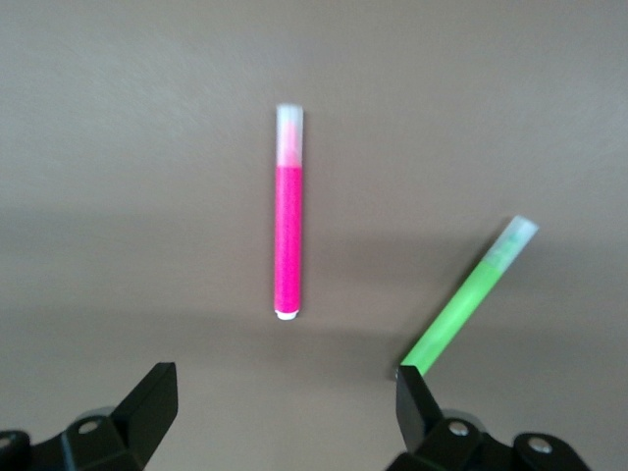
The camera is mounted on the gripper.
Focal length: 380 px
I'm trying to tell which is farther from the camera, the spot at (268, 406) or the spot at (112, 41).
=> spot at (268, 406)
So how far away from us is the spot at (475, 227) in this picture, in inches? Digits only.
=> 9.6
What's the distance from my viewpoint to the spot at (305, 410), in inches? Digits only.
=> 10.7
Estimate how far the spot at (268, 406) lies from the spot at (19, 334) in the physical scene. I need it in inches. Digits only.
=> 7.3
